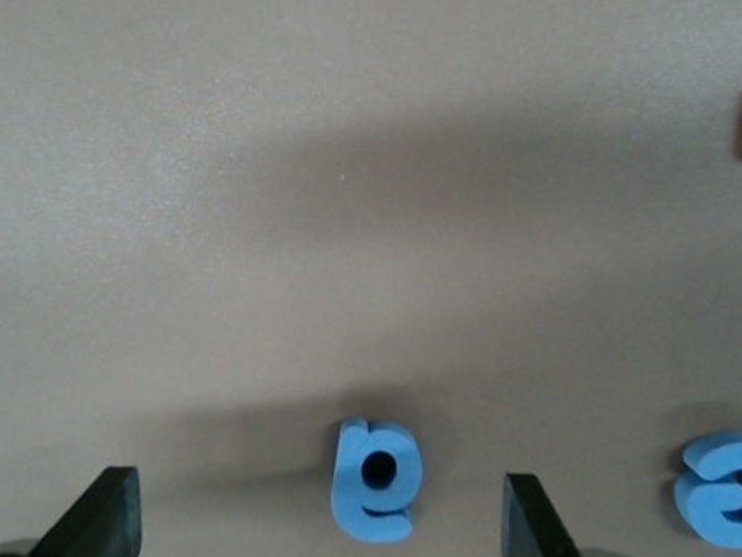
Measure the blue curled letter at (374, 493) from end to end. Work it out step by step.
True size ≈ 3.4 cm
Edges: (369, 541), (384, 422)
Size in pixels = √((384 − 369)² + (541 − 422)²) = 120 px
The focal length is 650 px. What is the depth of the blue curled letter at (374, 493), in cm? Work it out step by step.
Distance from the camera = focal length × true size ÷ size in pixels = 650 × 3.4 ÷ 120 = 18.4 cm
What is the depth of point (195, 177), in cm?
17.3
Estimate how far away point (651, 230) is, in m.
0.17
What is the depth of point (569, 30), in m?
0.17
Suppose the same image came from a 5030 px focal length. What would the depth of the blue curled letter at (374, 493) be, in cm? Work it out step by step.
Distance from the camera = focal length × true size ÷ size in pixels = 5030 × 3.4 ÷ 120 = 142.5 cm
